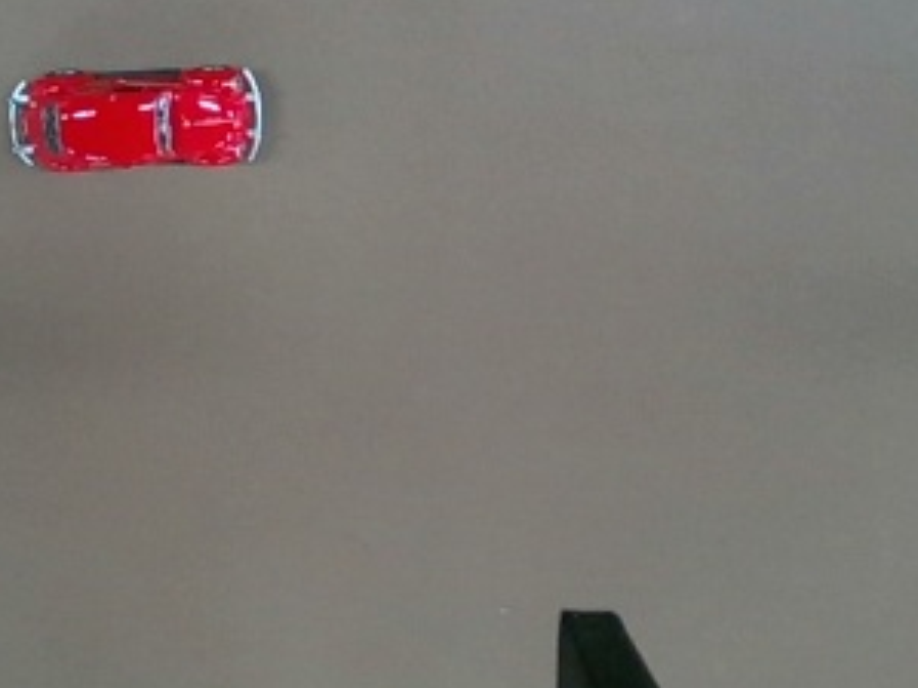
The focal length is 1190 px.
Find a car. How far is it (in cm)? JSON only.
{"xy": [151, 115], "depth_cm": 53.6}
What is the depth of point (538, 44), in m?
0.552
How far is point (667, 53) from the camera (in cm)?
55.1
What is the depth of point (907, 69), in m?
0.550
